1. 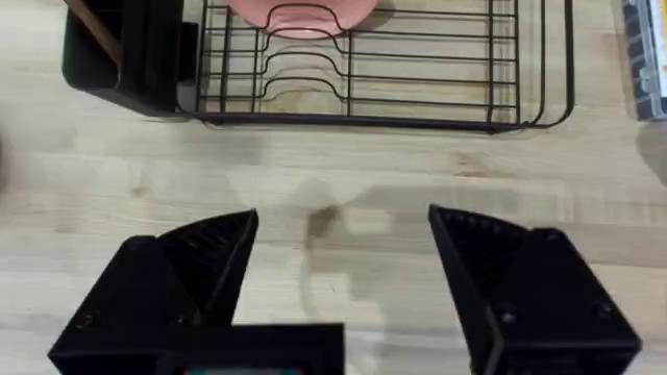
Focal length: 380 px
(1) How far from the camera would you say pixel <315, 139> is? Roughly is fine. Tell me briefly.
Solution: Close to 45 centimeters.
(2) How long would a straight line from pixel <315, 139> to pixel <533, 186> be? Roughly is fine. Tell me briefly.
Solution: The distance is about 26 centimeters.
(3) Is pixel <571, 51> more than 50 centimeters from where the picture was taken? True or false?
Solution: false
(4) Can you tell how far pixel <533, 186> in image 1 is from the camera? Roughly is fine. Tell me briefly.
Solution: Looks like 44 centimeters.
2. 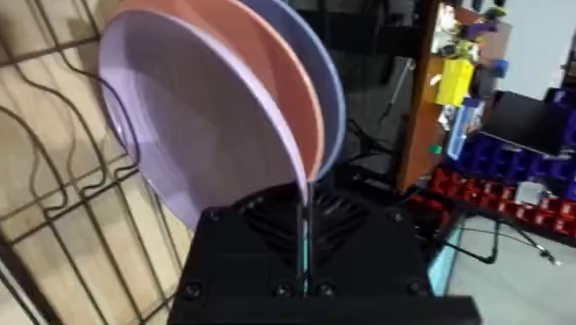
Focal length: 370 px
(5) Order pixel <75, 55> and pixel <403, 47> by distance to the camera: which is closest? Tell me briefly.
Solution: Pixel <75, 55>, I think.
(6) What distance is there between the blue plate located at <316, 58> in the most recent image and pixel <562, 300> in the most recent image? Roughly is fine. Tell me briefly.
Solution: Close to 305 centimeters.
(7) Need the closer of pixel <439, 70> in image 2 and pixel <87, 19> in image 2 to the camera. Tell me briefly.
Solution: I'd say pixel <87, 19> in image 2.
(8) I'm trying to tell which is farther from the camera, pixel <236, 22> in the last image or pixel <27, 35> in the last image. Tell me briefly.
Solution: Looks like pixel <27, 35> in the last image.
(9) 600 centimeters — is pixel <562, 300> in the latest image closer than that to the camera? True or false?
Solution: true
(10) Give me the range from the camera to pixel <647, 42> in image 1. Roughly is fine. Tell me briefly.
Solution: Approximately 43 centimeters.
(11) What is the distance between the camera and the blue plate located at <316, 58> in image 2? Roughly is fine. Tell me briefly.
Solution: About 24 centimeters from the camera.
